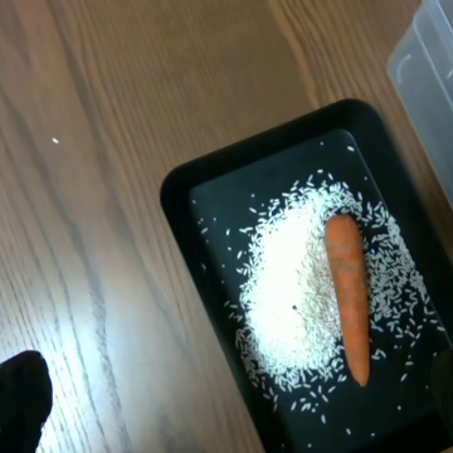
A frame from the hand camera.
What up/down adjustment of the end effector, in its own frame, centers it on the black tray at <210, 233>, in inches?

Move 3.3 inches down.

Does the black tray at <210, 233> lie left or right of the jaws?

Left!

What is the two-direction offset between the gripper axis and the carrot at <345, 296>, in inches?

It's 3.3 inches to the right and 4.8 inches down.

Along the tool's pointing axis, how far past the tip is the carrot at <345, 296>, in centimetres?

19.8 centimetres or so.

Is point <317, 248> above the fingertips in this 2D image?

Yes.

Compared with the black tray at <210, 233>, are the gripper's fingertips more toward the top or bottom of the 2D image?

The gripper's fingertips are nearer the bottom of the 2D image than the black tray at <210, 233>.

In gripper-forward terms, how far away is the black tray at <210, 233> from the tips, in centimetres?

Something like 23.8 centimetres.

